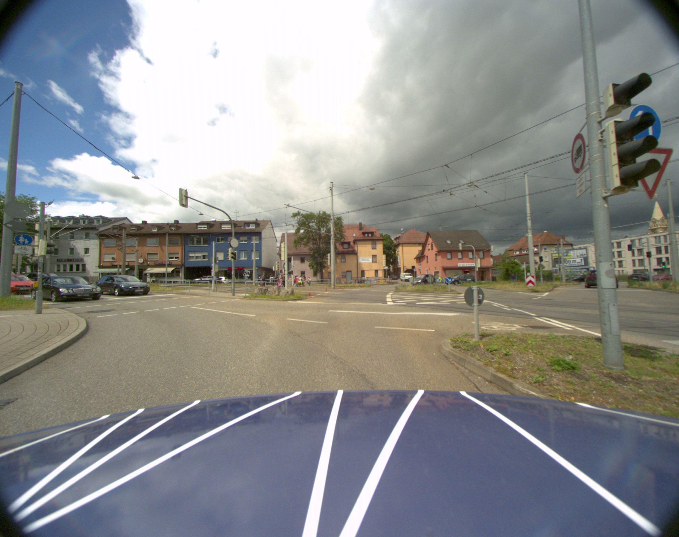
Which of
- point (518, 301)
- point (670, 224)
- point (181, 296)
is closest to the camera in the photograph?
point (518, 301)

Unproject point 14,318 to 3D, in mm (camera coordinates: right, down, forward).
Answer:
(-11871, 1700, 8664)

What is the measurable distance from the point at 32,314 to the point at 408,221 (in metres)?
18.7

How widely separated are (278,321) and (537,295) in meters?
17.0

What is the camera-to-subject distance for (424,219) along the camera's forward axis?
15.4 m

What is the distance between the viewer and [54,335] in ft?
20.5

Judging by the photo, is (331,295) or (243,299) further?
(331,295)

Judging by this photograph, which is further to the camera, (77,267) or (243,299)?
(77,267)

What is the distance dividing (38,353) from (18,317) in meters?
6.92

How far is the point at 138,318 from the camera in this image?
30.2ft

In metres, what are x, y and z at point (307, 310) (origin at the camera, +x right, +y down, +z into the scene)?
(-1.46, 1.70, 10.29)

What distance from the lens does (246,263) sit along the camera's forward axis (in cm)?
4464

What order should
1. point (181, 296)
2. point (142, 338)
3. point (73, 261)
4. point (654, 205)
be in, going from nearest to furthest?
point (654, 205)
point (142, 338)
point (181, 296)
point (73, 261)

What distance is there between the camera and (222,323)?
26.6ft

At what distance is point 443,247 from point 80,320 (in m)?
48.0

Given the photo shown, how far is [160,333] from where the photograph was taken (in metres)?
6.79

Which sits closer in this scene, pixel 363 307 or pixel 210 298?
pixel 363 307

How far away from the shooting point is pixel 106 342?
6012 mm

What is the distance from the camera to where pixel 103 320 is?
8.70 m

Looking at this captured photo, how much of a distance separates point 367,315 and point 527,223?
21.9m

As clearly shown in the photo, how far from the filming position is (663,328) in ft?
22.2

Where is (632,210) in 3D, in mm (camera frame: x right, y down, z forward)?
(3383, -707, 2768)

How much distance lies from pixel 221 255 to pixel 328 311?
41.2 metres
